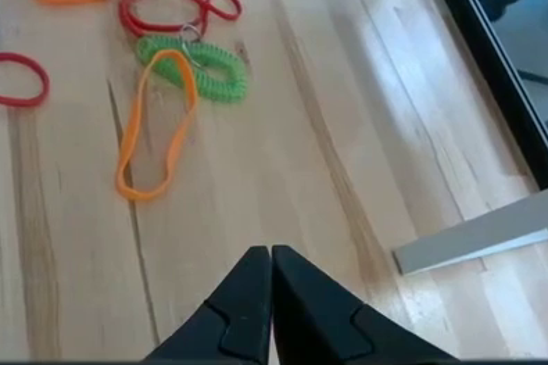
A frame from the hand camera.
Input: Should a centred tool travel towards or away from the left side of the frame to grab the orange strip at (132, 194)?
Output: towards
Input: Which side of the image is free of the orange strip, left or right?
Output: right
